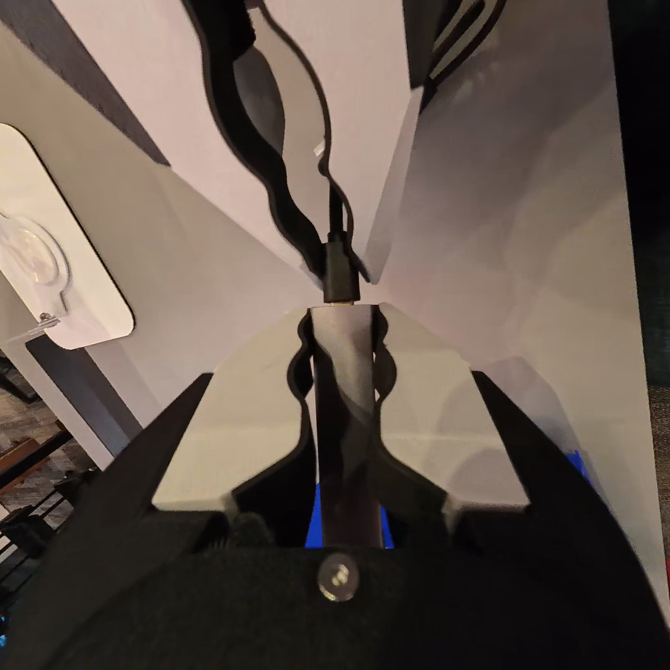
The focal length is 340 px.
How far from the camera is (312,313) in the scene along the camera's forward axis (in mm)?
116

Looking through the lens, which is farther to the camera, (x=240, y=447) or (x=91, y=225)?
(x=91, y=225)

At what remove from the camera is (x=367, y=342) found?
114 millimetres

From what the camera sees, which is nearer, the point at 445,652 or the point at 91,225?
the point at 445,652

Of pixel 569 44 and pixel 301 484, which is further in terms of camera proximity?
pixel 569 44

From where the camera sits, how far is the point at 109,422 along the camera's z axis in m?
0.523

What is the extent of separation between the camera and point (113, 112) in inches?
3.26

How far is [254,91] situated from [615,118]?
8.14 inches

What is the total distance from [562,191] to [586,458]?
0.225 metres

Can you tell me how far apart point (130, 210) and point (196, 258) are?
76mm

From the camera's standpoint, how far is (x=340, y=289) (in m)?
0.117

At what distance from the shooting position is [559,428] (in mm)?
288

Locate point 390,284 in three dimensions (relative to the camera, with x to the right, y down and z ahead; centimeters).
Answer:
(4.6, -4.0, 28.0)

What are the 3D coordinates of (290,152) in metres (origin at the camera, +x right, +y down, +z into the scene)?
(-0.033, -0.137, 0.260)

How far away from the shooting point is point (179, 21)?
6.8cm

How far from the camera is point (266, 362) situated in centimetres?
9.7

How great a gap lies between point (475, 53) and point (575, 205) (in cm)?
10.9

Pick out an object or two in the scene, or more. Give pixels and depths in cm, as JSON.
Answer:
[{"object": "grey hub", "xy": [344, 394], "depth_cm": 11.3}]
